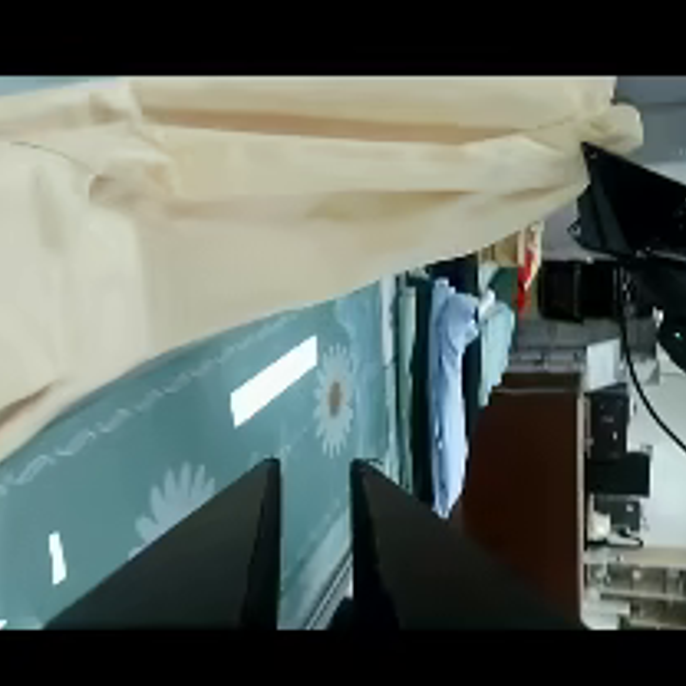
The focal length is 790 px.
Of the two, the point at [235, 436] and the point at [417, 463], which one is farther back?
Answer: The point at [417, 463].
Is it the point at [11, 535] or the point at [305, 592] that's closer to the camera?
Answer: The point at [11, 535].
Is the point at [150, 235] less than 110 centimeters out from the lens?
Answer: Yes.
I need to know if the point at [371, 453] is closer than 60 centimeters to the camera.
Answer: No.
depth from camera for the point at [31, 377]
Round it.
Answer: 38 centimeters.
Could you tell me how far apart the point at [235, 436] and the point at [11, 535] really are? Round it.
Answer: 24 centimeters.
